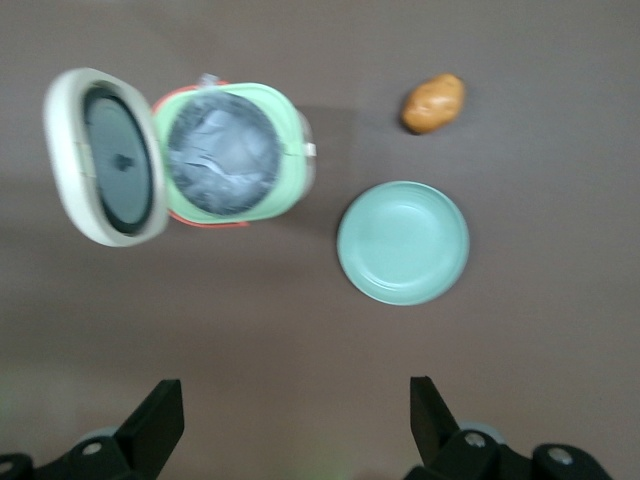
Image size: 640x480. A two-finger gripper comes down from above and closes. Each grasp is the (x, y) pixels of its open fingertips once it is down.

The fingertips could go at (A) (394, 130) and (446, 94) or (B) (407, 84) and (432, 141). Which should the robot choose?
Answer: B

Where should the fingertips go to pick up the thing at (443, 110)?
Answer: [[418, 80], [447, 131]]

